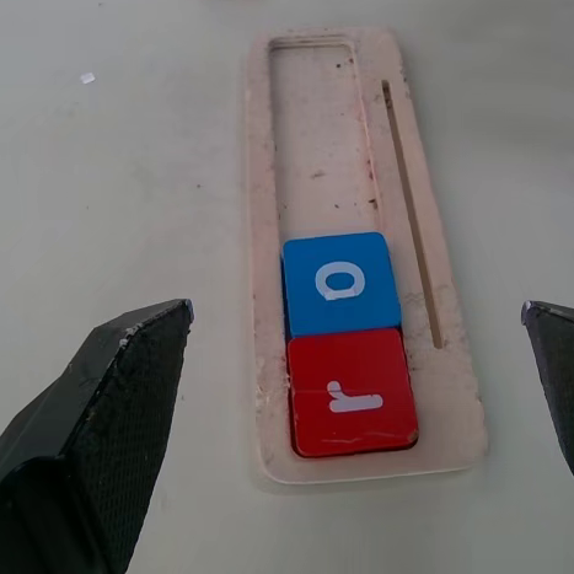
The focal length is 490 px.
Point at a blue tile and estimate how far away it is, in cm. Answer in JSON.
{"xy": [341, 290], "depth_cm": 13.7}
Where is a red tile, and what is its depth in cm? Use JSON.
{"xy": [352, 396], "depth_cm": 12.4}
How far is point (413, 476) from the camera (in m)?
0.121
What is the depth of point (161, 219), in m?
0.157
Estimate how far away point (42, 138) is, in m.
0.170
